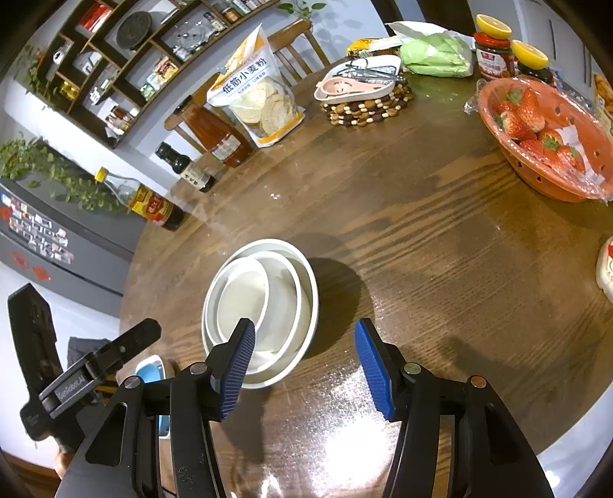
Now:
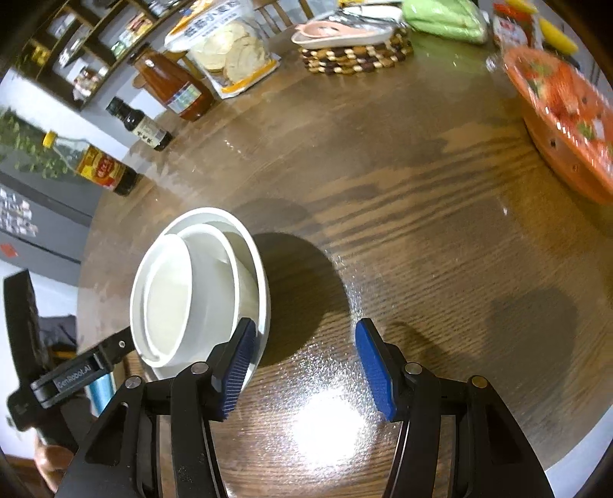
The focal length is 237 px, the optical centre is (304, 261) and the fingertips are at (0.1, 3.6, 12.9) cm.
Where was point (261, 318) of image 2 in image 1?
[312, 323]
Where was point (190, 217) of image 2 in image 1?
[254, 247]
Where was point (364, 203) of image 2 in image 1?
[380, 232]
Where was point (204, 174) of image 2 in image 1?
[250, 214]
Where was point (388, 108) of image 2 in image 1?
[396, 154]
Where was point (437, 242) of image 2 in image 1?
[433, 254]
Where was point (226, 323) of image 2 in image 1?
[285, 329]
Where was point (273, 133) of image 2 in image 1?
[307, 180]
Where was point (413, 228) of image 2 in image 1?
[416, 246]
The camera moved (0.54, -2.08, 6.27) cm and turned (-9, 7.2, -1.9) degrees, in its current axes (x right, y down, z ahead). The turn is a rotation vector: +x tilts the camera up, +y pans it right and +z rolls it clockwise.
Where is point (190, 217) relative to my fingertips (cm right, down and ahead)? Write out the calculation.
In image 1: (254, 247)
Lens distortion: too large to triangulate
Estimated depth ≈ 15.7 cm
Right of the camera ≈ -8.4 cm
Down from the camera ≈ -3.2 cm
Offset = (right, down, depth) - fingertips = (-8.4, -3.2, 15.7) - (0.1, 3.6, 12.9) = (-8.5, -6.8, 2.8) cm
If I closed now, would that point be between the fingertips? no
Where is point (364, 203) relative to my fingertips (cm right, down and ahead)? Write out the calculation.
In image 1: (380, 232)
Lens distortion: too large to triangulate
Estimated depth ≈ 16.8 cm
Right of the camera ≈ 4.4 cm
Down from the camera ≈ -4.3 cm
Offset = (right, down, depth) - fingertips = (4.4, -4.3, 16.8) - (0.1, 3.6, 12.9) = (4.3, -7.9, 3.9) cm
If I closed now, would that point be between the fingertips? no
